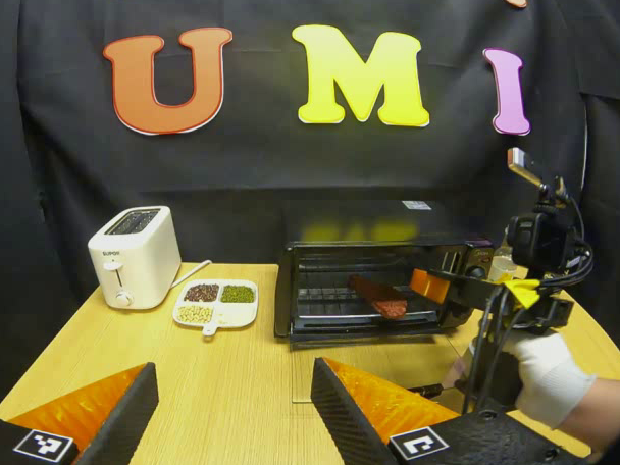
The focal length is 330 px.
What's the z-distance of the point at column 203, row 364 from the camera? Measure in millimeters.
429 mm

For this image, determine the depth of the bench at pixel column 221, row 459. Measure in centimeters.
27.8 cm

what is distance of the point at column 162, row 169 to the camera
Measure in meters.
0.677 m

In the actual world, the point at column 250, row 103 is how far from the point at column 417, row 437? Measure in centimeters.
74.5 cm

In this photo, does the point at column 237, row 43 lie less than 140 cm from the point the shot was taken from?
yes

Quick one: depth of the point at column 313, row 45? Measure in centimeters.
65.6 cm

